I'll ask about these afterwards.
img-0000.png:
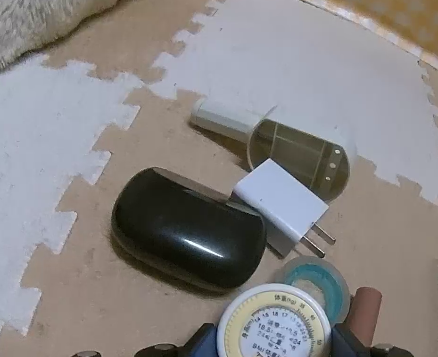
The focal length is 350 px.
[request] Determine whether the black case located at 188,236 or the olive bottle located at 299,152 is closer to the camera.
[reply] The black case
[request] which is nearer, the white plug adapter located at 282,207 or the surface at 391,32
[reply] The white plug adapter located at 282,207
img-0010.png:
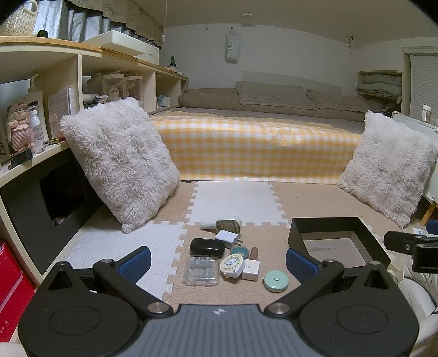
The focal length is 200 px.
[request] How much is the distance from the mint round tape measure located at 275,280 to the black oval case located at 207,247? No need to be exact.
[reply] Roughly 17 cm
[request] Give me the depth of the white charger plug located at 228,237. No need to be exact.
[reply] Roughly 48 cm
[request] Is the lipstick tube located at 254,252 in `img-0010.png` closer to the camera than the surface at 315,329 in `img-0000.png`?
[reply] Nope
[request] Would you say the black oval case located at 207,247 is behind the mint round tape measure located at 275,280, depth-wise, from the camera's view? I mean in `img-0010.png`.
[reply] Yep
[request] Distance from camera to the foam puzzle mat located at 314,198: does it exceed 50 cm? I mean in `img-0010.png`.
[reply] Yep
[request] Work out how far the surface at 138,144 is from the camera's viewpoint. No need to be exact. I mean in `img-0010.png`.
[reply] Roughly 54 cm
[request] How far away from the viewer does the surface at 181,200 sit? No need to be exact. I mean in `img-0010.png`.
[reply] Roughly 69 cm
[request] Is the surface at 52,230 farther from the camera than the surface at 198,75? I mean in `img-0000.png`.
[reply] Nope
